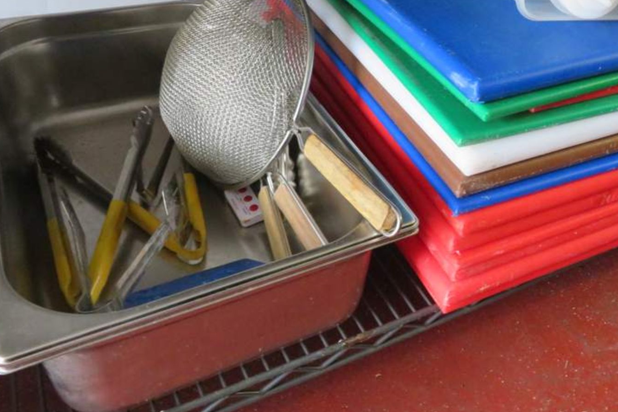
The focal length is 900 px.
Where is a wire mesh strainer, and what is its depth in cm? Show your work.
Position in the image: (254, 95)
Edges: (200, 6), (383, 232)
Size in the image = √((383 - 200)² + (232 - 6)²) = 291 px
True size ≈ 26.8 cm
Distance = focal length · true size / size in the image = 900 · 26.8 / 291 = 82.9 cm
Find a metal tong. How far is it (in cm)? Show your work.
Position in the image: (119, 204)
Edges: (90, 300), (147, 106)
Size in the image = √((147 - 90)² + (300 - 106)²) = 202 px
True size ≈ 18.4 cm
Distance = focal length · true size / size in the image = 900 · 18.4 / 202 = 82.0 cm
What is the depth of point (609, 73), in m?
0.798
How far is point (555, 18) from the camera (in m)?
0.831
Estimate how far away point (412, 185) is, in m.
0.822
